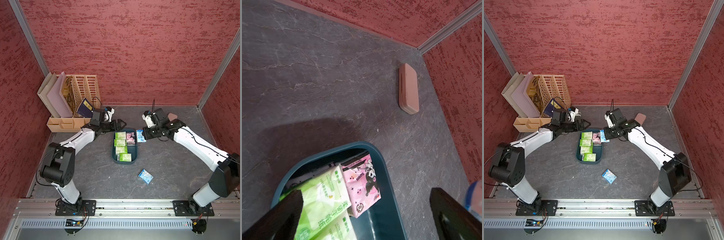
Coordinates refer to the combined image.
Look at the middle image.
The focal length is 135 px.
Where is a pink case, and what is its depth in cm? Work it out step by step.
Location: (408, 89)
Opposite edges: (406, 63), (409, 114)
Apparent span = √((409 - 406)² + (114 - 63)²) = 51 px
True span ≈ 16.8 cm
Distance = focal length · true span / apparent span = 135 · 16.8 / 51 = 44.5 cm
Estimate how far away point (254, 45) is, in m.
0.215
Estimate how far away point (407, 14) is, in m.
0.469
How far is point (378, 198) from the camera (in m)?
0.215
